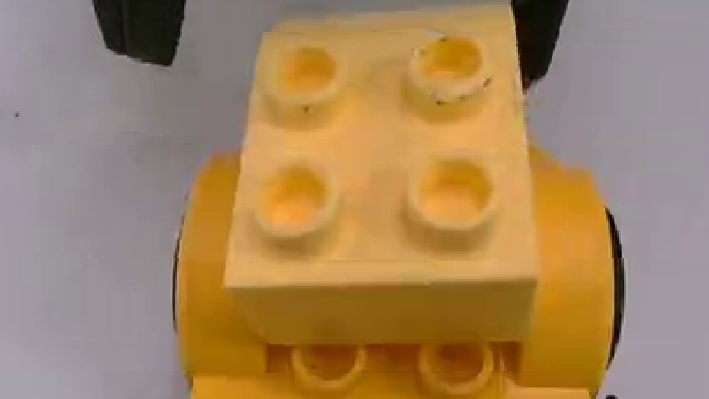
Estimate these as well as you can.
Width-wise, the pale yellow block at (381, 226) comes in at 3.2 cm.
